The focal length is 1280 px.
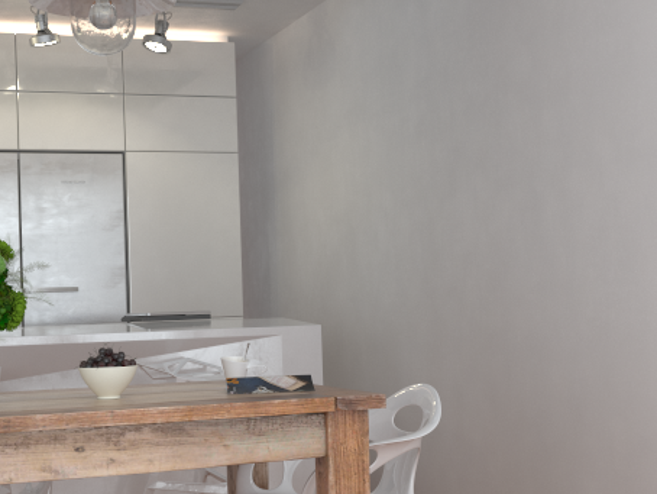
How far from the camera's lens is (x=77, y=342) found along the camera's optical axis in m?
4.92

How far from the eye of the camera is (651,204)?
12.9ft

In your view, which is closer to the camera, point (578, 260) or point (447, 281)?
point (578, 260)

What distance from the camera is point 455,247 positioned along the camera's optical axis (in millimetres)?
5205

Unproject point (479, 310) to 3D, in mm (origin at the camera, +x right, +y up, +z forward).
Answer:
(591, -249, 5006)

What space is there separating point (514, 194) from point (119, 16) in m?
1.95

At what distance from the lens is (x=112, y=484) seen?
499 centimetres

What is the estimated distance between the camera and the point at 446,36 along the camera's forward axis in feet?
17.2

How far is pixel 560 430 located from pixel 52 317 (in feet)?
10.8

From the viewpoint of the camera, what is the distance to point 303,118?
693 centimetres

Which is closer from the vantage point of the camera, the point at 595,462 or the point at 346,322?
the point at 595,462

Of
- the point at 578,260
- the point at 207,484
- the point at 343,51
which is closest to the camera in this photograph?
the point at 578,260

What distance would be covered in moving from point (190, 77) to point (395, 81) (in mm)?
1747

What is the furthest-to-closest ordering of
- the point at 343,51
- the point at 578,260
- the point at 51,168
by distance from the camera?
the point at 51,168 > the point at 343,51 > the point at 578,260

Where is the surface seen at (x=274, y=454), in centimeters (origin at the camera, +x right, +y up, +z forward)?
(-12, -48, 295)

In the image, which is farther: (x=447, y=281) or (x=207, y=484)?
(x=447, y=281)

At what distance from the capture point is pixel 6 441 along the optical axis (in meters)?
2.75

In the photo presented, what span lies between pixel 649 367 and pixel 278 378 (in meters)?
1.29

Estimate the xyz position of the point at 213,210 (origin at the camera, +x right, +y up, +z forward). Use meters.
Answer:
(-0.64, 0.20, 7.12)

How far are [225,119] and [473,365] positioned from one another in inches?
106

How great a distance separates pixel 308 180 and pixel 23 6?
170 centimetres

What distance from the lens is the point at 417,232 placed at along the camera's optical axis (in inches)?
218

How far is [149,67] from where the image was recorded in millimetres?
7046
